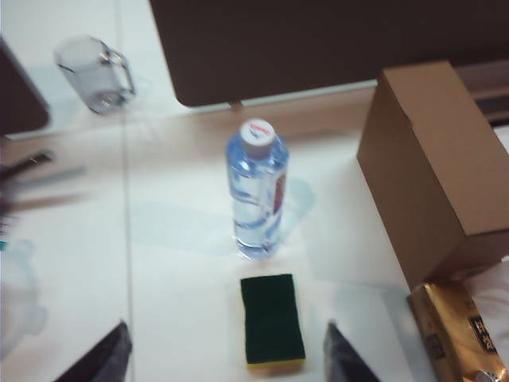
Verify: TCP axis passes within 1.7 inches of the bottle. Write 1 for yes and 0 for no.

0

Tell me whether the sponge sits left of the fingers. Write 1 for yes and 0 for no.

0

How far in the gripper's pointing direction does the bottle lie beyond the fingertips? Tell me briefly.

About 10.0 inches along the axis.

What's the camera's distance to the sponge? Tell me briefly.

Depth: 17.6 inches.

